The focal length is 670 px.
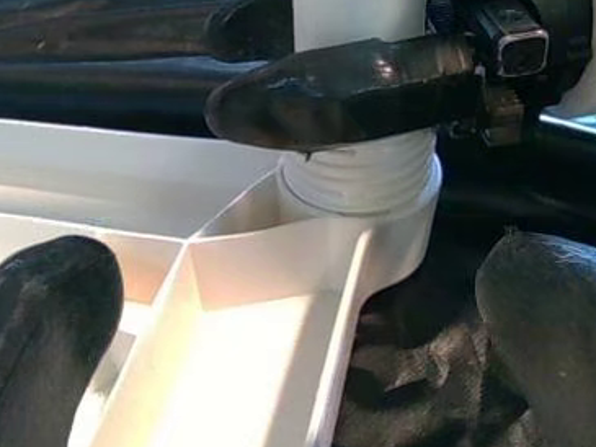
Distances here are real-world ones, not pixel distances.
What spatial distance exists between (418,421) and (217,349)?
0.185 ft

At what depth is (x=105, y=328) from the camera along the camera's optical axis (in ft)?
0.307

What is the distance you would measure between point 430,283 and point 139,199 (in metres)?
0.101

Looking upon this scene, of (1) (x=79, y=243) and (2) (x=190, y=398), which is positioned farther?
(2) (x=190, y=398)

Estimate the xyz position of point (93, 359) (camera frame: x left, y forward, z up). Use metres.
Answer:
(0.029, 0.091, -0.019)

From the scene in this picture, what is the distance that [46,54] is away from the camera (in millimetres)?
290

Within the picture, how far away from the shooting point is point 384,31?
0.540ft

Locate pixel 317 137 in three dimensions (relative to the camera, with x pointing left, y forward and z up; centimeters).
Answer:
(-0.5, 16.2, 2.1)

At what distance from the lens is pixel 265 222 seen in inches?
8.12

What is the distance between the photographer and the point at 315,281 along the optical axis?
196mm

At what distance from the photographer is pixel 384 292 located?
0.205 meters

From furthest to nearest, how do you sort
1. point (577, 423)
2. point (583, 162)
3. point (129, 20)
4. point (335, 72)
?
1. point (129, 20)
2. point (583, 162)
3. point (335, 72)
4. point (577, 423)

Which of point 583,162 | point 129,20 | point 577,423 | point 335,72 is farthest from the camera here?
point 129,20

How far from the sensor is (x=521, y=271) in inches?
3.70

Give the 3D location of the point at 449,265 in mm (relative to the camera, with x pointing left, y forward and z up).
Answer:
(-47, 211, -13)

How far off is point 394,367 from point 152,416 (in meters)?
0.066

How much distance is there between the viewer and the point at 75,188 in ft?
0.754

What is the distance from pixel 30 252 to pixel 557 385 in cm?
7.0

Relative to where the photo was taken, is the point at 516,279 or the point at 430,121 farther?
the point at 430,121

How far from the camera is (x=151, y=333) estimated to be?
0.545 feet

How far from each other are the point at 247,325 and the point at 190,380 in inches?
0.93

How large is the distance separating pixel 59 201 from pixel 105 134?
0.036 metres

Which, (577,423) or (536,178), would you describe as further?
(536,178)
